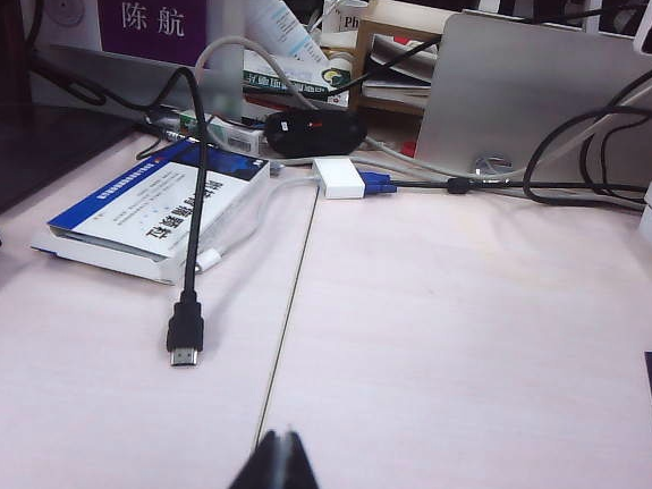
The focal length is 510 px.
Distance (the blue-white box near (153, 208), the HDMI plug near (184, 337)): 13.8 cm
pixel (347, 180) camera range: 50.6 cm
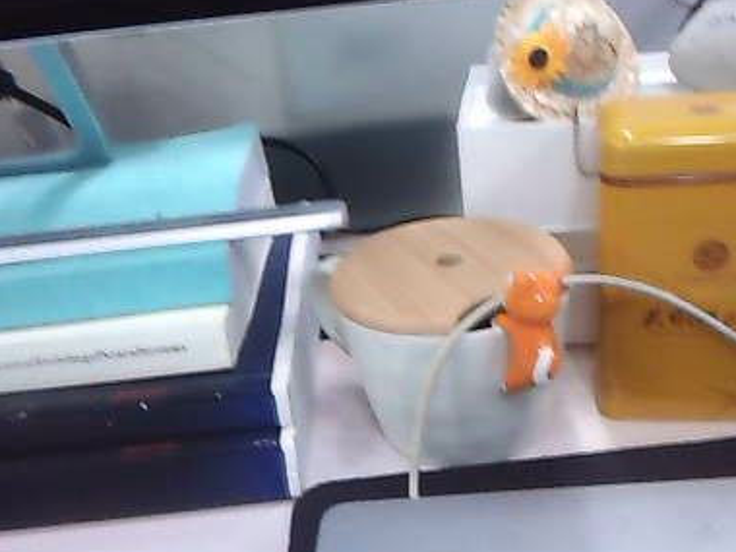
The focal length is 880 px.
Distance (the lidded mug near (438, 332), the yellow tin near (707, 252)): 11.6 cm
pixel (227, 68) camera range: 57.7 cm
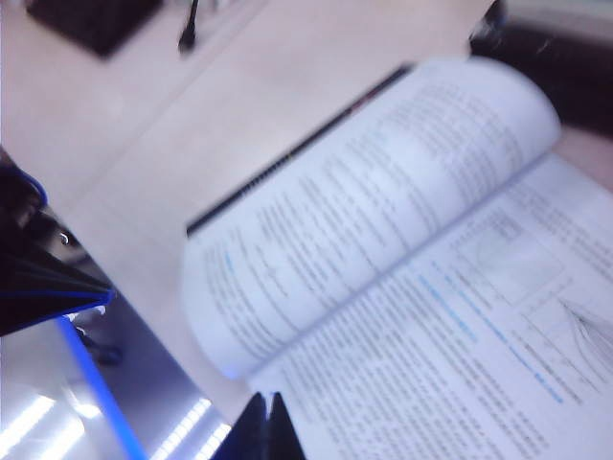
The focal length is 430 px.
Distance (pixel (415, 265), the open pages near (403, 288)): 1.8 cm
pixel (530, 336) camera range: 24.8 cm
